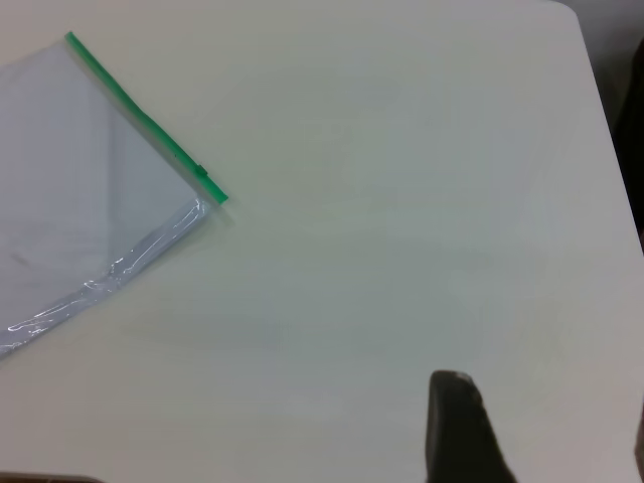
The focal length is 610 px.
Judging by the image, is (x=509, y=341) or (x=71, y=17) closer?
(x=509, y=341)

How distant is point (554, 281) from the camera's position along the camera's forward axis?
54.1 centimetres

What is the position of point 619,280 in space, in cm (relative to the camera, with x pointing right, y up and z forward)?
(26.5, -2.9, 54.2)

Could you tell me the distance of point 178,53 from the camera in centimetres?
67.8

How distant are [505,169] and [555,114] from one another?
97mm

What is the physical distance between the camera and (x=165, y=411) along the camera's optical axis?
0.481m

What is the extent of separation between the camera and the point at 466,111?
0.644 m

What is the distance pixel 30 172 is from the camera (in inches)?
23.56

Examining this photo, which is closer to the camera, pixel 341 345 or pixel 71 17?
pixel 341 345

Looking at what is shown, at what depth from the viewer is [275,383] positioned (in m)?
0.493

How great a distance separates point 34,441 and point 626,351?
0.473 metres

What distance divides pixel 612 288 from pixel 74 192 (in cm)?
49.7

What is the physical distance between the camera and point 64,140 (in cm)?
61.9

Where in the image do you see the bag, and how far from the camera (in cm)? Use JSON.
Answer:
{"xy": [81, 191], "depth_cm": 58.7}

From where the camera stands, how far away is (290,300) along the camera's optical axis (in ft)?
1.747

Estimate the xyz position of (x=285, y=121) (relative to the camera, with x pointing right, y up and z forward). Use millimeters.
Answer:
(-32, 130, 633)

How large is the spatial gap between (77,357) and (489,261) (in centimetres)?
36.2
